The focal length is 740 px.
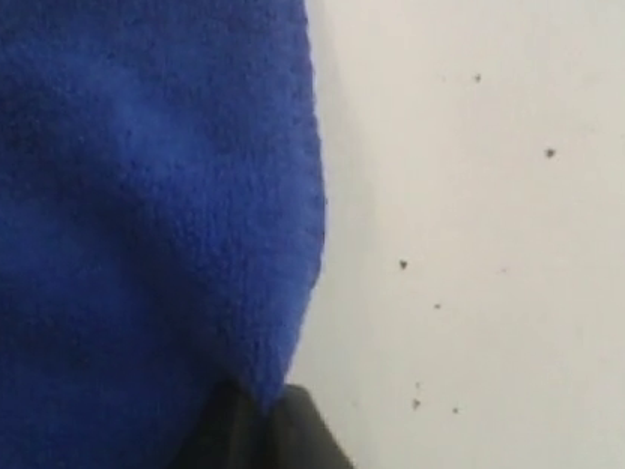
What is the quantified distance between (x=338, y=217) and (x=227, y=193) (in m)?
0.026

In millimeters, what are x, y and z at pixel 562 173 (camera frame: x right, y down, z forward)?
(50, -12, 153)

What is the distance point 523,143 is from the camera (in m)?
0.151

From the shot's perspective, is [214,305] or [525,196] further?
[525,196]

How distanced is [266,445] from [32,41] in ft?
0.262

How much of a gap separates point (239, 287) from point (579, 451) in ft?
0.267

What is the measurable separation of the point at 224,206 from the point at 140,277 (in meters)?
0.019

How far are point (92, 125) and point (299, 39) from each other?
0.041 metres

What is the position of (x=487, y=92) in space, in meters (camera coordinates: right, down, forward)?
(0.034, -0.028, 0.149)

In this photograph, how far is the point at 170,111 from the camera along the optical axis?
12.9cm

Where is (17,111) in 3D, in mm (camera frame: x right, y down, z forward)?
(-51, -21, 125)

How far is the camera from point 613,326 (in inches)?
6.16

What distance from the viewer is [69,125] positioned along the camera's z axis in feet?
0.408

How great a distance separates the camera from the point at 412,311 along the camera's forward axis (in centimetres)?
14.8

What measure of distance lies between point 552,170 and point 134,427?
0.095m

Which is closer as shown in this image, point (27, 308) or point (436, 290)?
point (27, 308)

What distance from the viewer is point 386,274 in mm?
147

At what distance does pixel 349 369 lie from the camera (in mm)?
146

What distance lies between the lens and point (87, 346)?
0.127 metres

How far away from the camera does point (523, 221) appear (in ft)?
0.498
